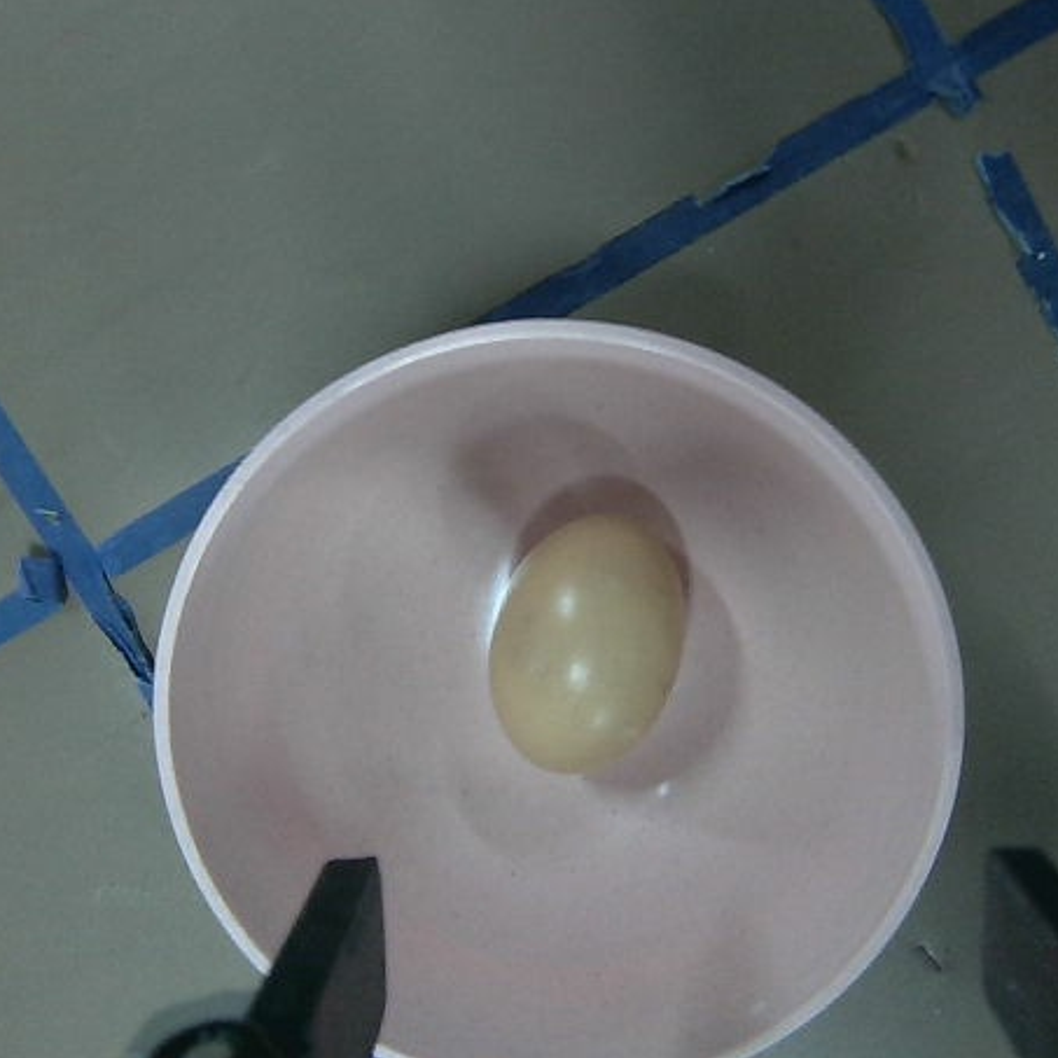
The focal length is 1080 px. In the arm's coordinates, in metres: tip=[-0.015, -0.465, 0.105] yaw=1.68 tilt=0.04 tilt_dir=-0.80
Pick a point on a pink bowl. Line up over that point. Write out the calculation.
Pink bowl: at (676, 902)
Where the gripper would land: (662, 731)
Offset right in the image ≈ 0.003 m
Offset up in the image ≈ -0.041 m
Image right, in the arm's axes = (cos(yaw), sin(yaw)) = (cos(1.68), sin(1.68)) = (-0.109, 0.994)
Image up, in the arm's axes = (-sin(yaw), cos(yaw)) = (-0.994, -0.109)
Move = offset right × image right + offset up × image up = 0.003 × (-0.109, 0.994) + (-0.041) × (-0.994, -0.109) = (0.040, 0.007) m
New position = tip + move = (-0.015, -0.465) + (0.040, 0.007) = (0.025, -0.458) m
Length of the move = √(0.040² + 0.007²) = 0.041 m
Lined up before moving (within 0.02 m)? 0.041 ≥ 0.02, so no
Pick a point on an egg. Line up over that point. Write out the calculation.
Egg: at (589, 634)
Where the gripper would land: (662, 731)
Offset right in the image ≈ -0.015 m
Offset up in the image ≈ 0.023 m
Image right, in the arm's axes = (cos(yaw), sin(yaw)) = (cos(1.68), sin(1.68)) = (-0.109, 0.994)
Image up, in the arm's axes = (-sin(yaw), cos(yaw)) = (-0.994, -0.109)
Move = offset right × image right + offset up × image up = -0.015 × (-0.109, 0.994) + 0.023 × (-0.994, -0.109) = (-0.021, -0.017) m
New position = tip + move = (-0.015, -0.465) + (-0.021, -0.017) = (-0.036, -0.482) m
Length of the move = √((-0.021)² + (-0.017)²) = 0.027 m
Lined up before moving (within 0.02 m)? 0.027 ≥ 0.02, so no
